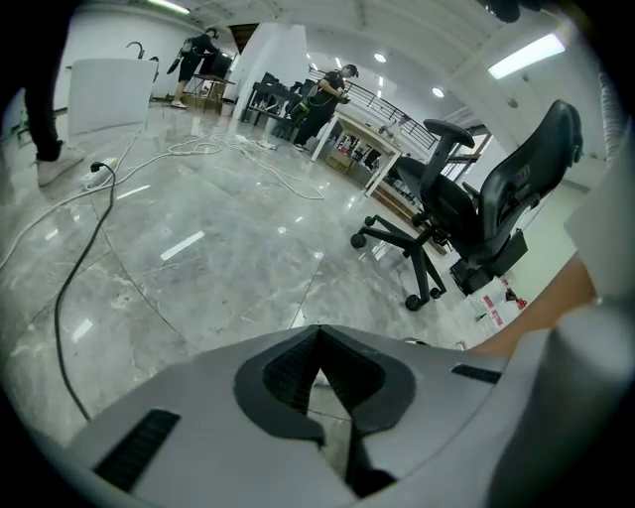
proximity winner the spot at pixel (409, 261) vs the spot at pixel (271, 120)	The spot at pixel (409, 261).
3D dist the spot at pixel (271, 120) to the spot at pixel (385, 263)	3263 millimetres.
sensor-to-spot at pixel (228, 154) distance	781 millimetres.
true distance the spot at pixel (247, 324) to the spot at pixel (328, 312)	202 millimetres.
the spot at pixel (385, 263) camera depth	764 millimetres.
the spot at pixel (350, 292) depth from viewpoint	469 millimetres.
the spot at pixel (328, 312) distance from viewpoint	374 millimetres.
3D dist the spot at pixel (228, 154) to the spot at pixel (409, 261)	1459 millimetres.
